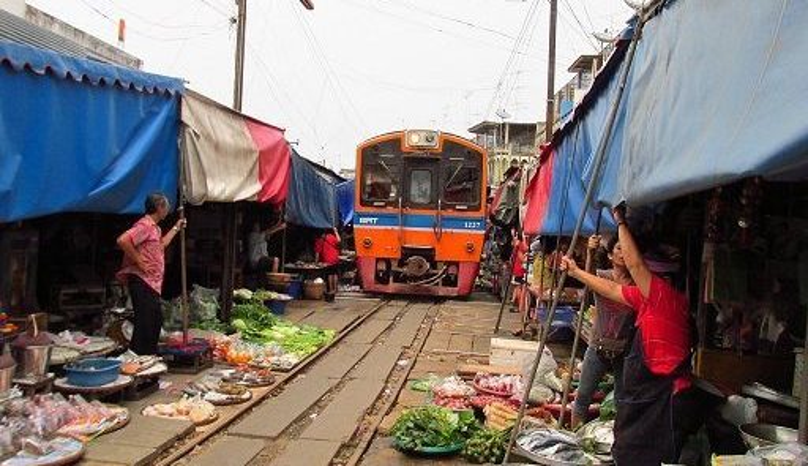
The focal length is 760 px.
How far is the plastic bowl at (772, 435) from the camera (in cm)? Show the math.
Endpoints: (742, 438), (797, 430)
Physical size: about 29.0 cm
Size in the image = sqrt((797 - 742)^2 + (438 - 430)^2) = 56 px
Distance = focal length * physical size / size in the image = 760 * 29.0 / 56 = 393.6 cm
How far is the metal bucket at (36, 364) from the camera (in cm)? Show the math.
Endpoints: (17, 362), (49, 362)
Physical size: about 26.4 cm
Size in the image = 49 - 17 = 32 px
Distance = focal length * physical size / size in the image = 760 * 26.4 / 32 = 627.0 cm
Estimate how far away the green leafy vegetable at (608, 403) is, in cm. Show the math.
Endpoints: (610, 391), (609, 420)
Physical size: about 22.5 cm
Size in the image = sqrt((610 - 609)^2 + (420 - 391)^2) = 29 px
Distance = focal length * physical size / size in the image = 760 * 22.5 / 29 = 589.7 cm
